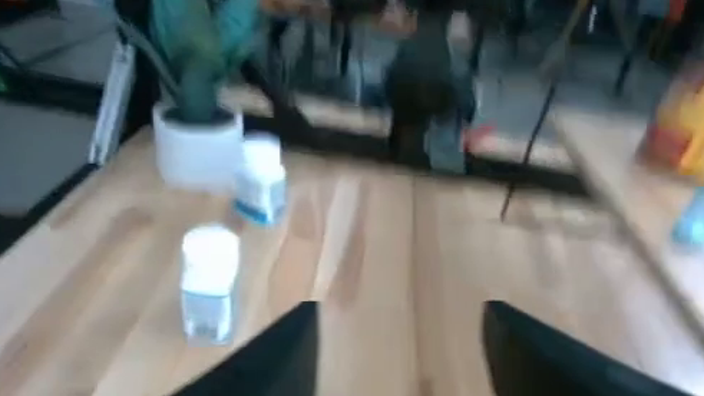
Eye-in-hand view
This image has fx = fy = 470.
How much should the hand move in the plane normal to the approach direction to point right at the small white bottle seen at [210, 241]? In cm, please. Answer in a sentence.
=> In gripper coordinates, pointing the fingers straight at the small white bottle seen at [210, 241] calls for a shift of 12.7 centimeters left and 6.1 centimeters down.
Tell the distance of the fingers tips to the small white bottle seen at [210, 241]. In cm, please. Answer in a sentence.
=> Right now, the small white bottle seen at [210, 241] is 26.8 centimeters from the gripper tips.
